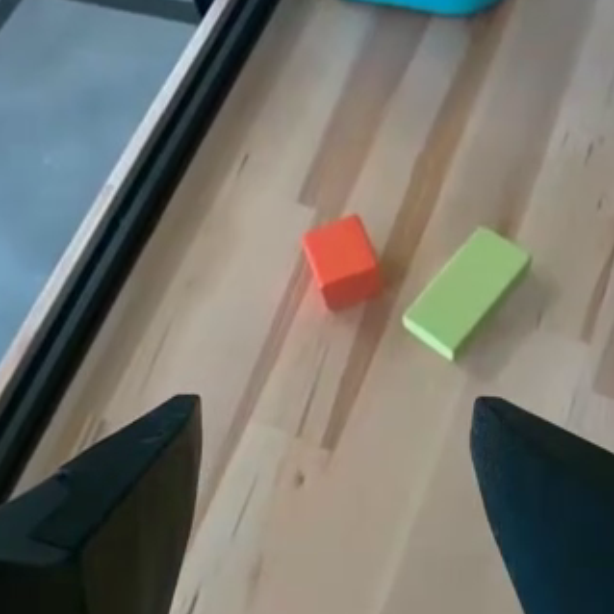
[request] If the camera's axes are x right, y down, z forward, what are the coordinates of the green bar relative to the camera, in inches?
[reply] [3.2, -0.5, 11.3]
